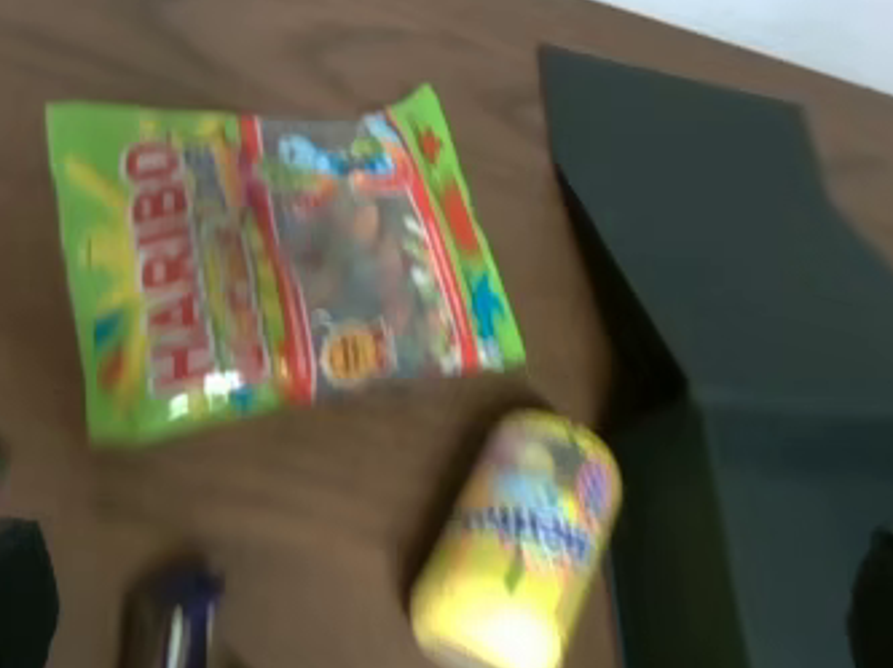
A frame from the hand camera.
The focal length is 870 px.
- Planning a pinch grasp on the packet at 282,261: how wide is it?
(A) 36.4 cm (B) 17.7 cm (C) 12.4 cm (D) 25.4 cm
- (B) 17.7 cm
- Let me know the depth of the packet at 282,261.
(A) 61.7 cm (B) 36.4 cm
- (B) 36.4 cm
